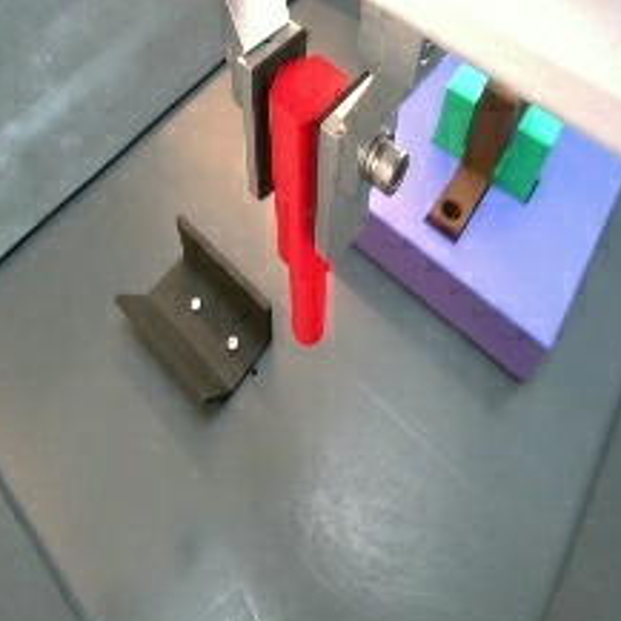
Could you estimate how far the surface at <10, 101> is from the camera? around 45.0 cm
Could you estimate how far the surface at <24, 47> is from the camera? around 45.6 cm
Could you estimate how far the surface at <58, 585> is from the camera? around 33.9 cm
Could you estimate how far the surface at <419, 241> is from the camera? around 41.6 cm
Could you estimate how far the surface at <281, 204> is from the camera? around 14.8 cm
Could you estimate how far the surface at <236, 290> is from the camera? around 41.1 cm
